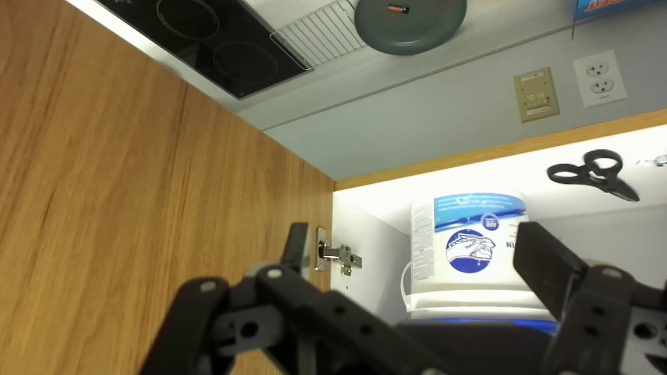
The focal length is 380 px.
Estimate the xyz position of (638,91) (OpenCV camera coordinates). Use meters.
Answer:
(0.557, -0.178, 0.703)

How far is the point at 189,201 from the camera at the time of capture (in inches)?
13.37

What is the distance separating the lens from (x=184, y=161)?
1.125ft

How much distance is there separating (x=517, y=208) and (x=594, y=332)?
1.538 feet

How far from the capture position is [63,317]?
0.244 meters

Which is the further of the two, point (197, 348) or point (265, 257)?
point (265, 257)

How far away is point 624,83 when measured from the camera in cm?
71.8

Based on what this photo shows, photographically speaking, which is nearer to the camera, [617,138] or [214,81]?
[617,138]

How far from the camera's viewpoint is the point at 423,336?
89 millimetres

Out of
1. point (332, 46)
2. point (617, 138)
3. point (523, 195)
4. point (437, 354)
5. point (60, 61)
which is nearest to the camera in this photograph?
point (437, 354)

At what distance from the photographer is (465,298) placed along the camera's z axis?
47.5cm

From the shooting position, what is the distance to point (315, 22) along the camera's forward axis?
0.940 meters

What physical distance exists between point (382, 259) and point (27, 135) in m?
0.522

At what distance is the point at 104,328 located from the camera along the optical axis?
0.862ft

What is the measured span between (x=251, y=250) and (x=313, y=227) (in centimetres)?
11.8

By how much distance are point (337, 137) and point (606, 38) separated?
62.9 cm

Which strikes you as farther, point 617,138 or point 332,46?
point 332,46

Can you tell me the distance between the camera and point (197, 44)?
1012mm

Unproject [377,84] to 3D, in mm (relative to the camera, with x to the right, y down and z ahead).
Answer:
(116, -281, 1039)

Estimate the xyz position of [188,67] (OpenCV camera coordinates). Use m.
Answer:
(-0.422, -0.347, 1.102)

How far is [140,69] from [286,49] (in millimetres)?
758

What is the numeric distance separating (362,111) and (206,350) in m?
0.990

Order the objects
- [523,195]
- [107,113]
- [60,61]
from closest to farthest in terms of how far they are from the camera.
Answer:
[60,61]
[107,113]
[523,195]
